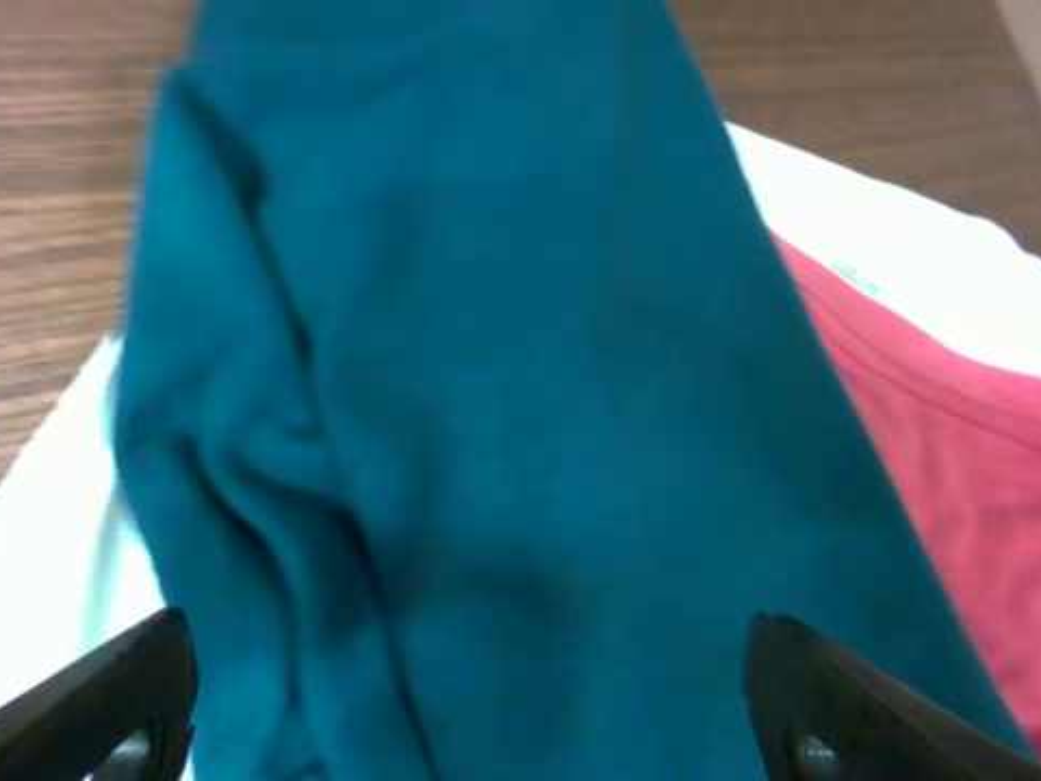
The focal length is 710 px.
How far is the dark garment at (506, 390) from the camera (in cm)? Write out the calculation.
Physical size ~ 17.4 cm
Opposite edges: (120, 390), (840, 390)
Apparent size = 840 - 120 = 720 px
Depth = focal length * physical size / apparent size = 710 * 17.4 / 720 = 17.2 cm
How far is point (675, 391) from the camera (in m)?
0.17
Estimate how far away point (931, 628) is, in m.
0.17
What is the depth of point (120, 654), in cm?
7.6
